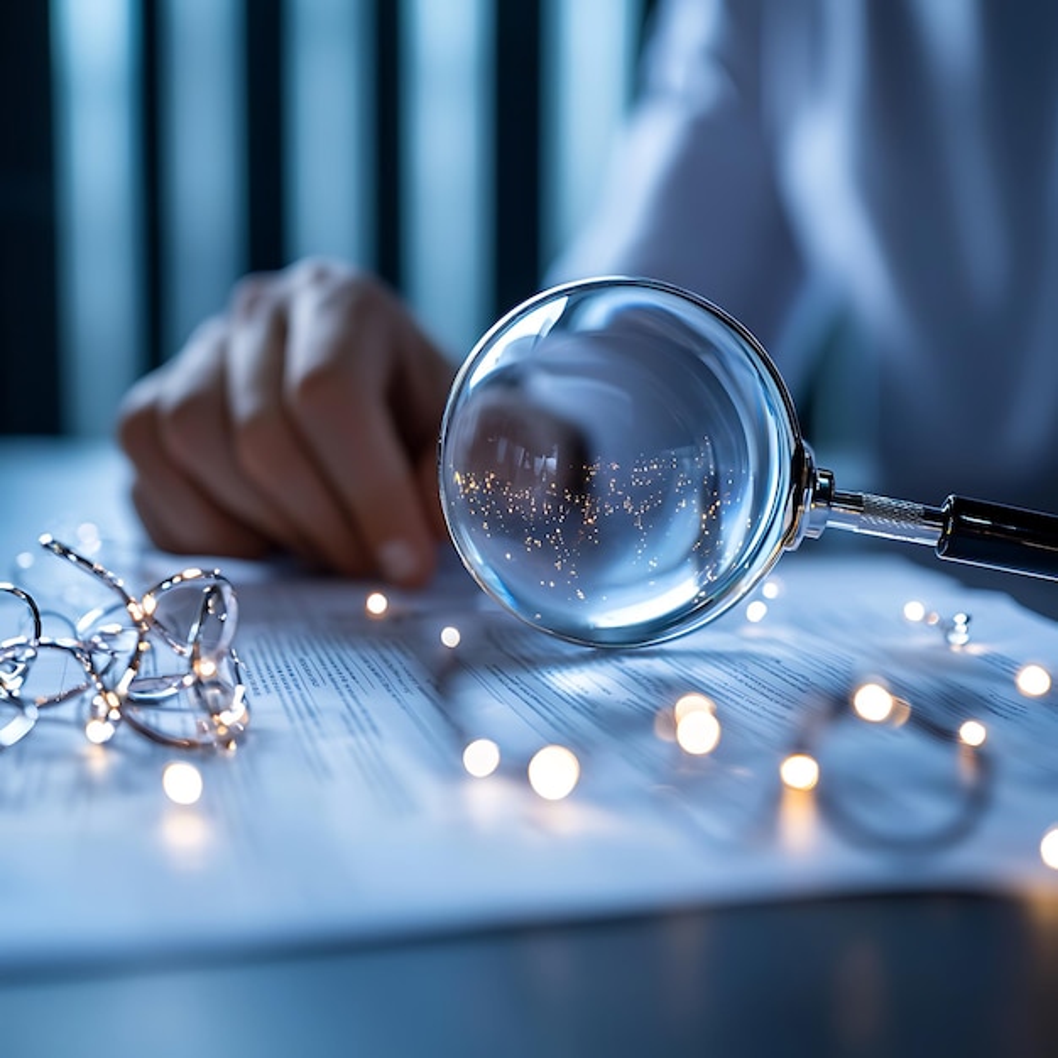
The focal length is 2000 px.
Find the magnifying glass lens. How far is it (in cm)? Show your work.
Location: (617, 462)
Edge pixels: (617, 279), (617, 644)
Apparent span = 644 − 279 = 365 px
Physical span ≈ 7.5 cm
Distance = focal length × physical span / apparent span = 2000 × 7.5 / 365 = 41.1 cm
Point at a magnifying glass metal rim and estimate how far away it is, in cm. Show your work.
Location: (766, 533)
Edge pixels: (492, 327), (769, 570)
Apparent span = √((769 − 492)² + (570 − 327)²) = 368 px
Physical span ≈ 7.6 cm
Distance = focal length × physical span / apparent span = 2000 × 7.6 / 368 = 41.3 cm
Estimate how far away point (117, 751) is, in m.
0.36
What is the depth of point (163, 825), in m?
0.33
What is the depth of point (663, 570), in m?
0.41
